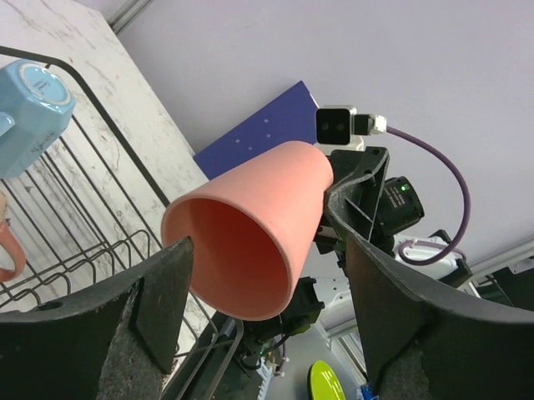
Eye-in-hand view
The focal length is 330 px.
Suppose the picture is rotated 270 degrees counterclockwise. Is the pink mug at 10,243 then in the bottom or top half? Top
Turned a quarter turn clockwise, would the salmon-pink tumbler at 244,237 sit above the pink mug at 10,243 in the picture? No
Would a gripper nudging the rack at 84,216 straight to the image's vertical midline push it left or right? Right
